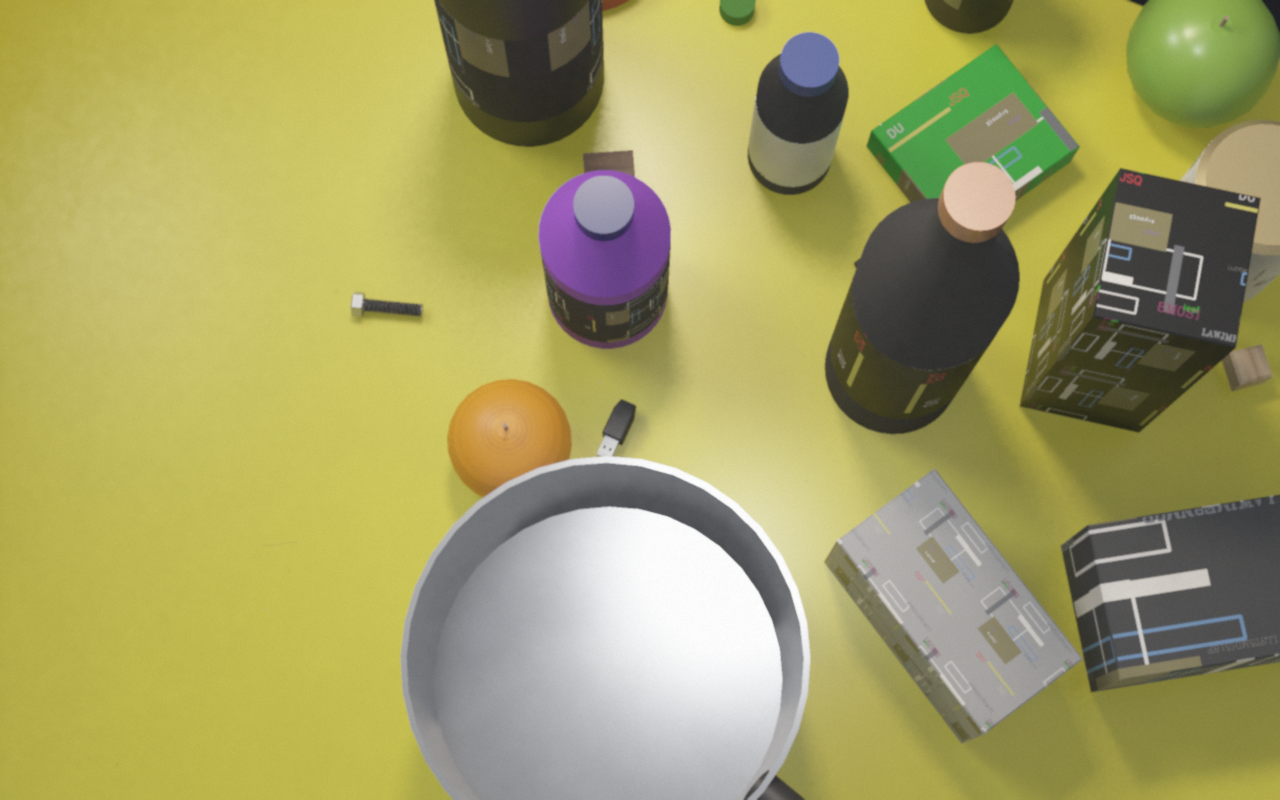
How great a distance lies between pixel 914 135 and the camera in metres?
1.158

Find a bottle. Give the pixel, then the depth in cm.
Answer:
(606, 258), 103.8 cm

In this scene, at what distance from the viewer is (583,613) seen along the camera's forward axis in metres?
1.121

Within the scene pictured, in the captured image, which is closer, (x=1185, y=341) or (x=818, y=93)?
(x=1185, y=341)

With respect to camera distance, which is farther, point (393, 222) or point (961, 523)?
point (393, 222)

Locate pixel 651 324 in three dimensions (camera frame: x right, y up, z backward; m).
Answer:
(0.006, 0.042, -1.148)

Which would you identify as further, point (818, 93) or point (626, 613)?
point (626, 613)

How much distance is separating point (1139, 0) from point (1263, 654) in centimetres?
85.0

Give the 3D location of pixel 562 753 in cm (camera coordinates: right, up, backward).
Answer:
(-4.2, -19.0, -110.4)

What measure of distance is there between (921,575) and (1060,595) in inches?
4.53

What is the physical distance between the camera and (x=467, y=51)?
3.506 feet

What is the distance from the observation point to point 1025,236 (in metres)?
1.174

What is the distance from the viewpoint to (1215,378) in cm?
115.6

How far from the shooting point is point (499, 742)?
3.627 ft

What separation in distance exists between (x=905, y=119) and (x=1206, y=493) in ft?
0.877

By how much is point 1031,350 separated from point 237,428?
445mm

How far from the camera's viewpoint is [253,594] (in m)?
1.127

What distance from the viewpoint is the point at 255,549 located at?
44.60 inches
